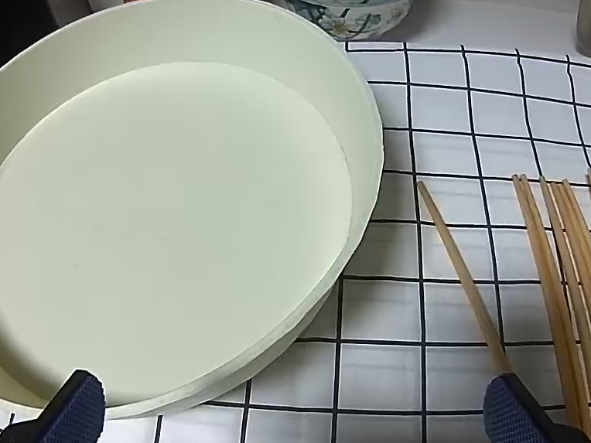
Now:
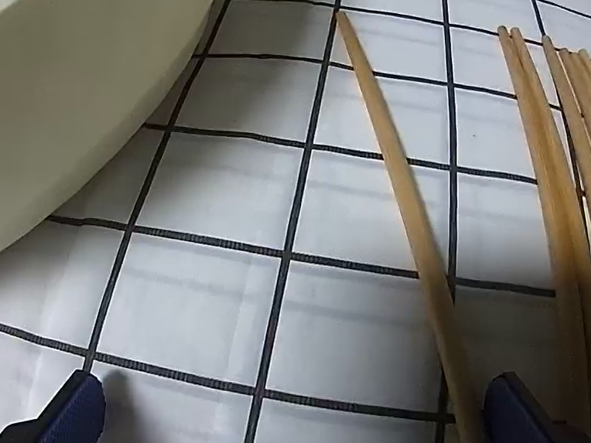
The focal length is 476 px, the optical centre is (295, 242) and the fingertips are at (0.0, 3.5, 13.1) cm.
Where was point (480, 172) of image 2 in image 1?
[511, 282]
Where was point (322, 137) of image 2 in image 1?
[427, 273]
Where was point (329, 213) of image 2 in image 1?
[440, 320]
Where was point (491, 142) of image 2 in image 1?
[515, 262]
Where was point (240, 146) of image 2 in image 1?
[385, 285]
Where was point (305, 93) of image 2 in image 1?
[412, 246]
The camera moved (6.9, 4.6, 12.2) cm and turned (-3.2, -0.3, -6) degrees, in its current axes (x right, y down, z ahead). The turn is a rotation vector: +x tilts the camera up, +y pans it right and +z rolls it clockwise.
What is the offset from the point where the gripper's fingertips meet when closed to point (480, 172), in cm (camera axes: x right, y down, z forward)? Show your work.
Match in image 1: (511, 282)
Lens distortion: too large to triangulate
Depth ≈ 14.6 cm
Right of the camera ≈ 6.1 cm
Down from the camera ≈ -2.3 cm
From the fingertips = (right, down, depth) − fingertips = (6.1, -2.3, 14.6) − (0.0, 3.5, 13.1) = (6.1, -5.8, 1.5) cm
Between the fingers? no
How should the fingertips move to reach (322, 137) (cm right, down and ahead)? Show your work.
Match in image 1: (427, 273)
Lens distortion: small
Corrected for the turn = (427, 273) rotated by (3.2, 0.3, 6) degrees = (427, 260)
Shift in y = 260 − 137 = 123 px
Pixels from centre = 260 − 242 = 18 px
Depth = (focal length × move down − pixels from centre × move ahead) ÷ shift = (476 × 4.6 − 18 × 12.2) ÷ 123 = (2189.6 − 219.6) ÷ 123 = 1970 ÷ 123 = 16.0 cm
Right of the camera = (x − centre x) × depth ÷ focal length = (322 − 295) × 16.0 ÷ 476 = 0.9 cm
Down from the camera = (y − centre y) × depth ÷ focal length = (137 − 242) × 16.0 ÷ 476 = -3.5 cm
From the fingertips = (right, down, depth) − fingertips = (0.9, -3.5, 16.0) − (0.0, 3.5, 13.1) = (0.9, -7.0, 2.9) cm
Between the fingers? no
